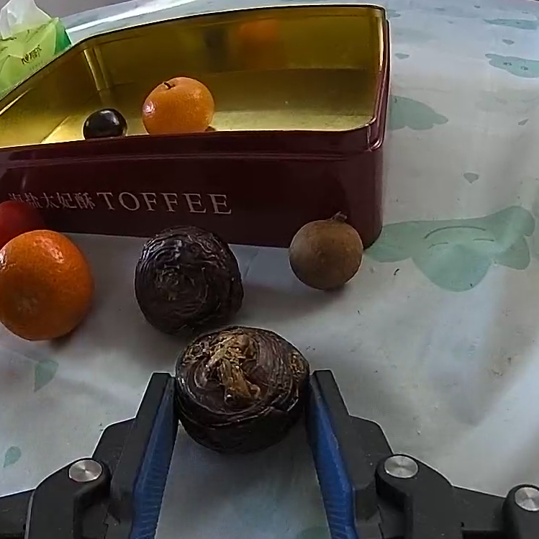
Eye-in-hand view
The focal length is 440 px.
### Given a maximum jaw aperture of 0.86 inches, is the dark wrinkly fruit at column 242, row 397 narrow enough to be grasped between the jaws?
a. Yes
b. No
b.

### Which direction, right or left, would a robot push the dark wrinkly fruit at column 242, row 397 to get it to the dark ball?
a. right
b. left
b.

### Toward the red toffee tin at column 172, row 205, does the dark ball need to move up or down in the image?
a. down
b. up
a.

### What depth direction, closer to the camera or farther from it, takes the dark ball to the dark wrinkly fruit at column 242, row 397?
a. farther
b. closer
b.

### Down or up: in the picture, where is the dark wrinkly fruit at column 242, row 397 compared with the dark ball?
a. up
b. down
b.

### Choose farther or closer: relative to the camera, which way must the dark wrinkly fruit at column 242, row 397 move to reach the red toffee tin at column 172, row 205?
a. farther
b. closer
a.

